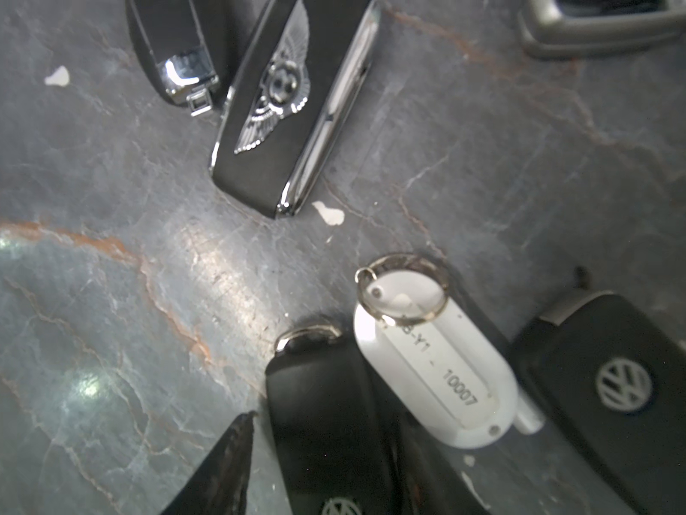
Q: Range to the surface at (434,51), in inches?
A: Roughly 4 in from the viewpoint.
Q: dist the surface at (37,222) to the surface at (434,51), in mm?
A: 159 mm or so.
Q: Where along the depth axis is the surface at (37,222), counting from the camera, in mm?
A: Looks like 106 mm.
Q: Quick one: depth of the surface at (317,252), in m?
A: Looks like 0.10 m.
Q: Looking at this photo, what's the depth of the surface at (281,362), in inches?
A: That's 3 in.
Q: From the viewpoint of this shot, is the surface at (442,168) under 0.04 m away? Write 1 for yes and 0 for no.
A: 0
